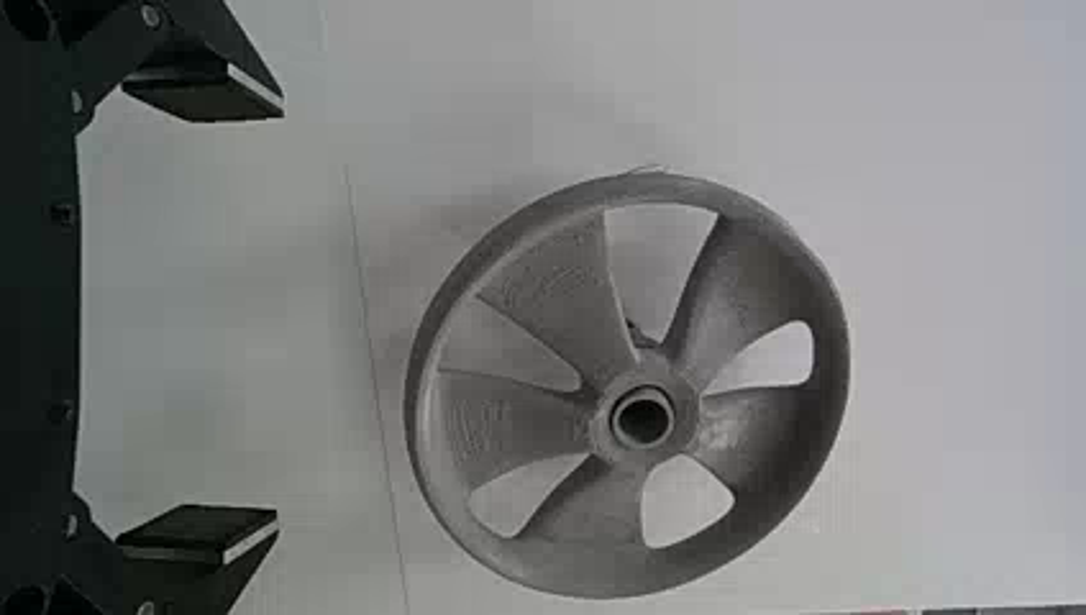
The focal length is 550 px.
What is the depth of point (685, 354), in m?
0.342
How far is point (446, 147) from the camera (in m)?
0.393
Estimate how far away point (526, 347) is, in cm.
44.2
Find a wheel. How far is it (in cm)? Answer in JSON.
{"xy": [493, 424], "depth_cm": 34.4}
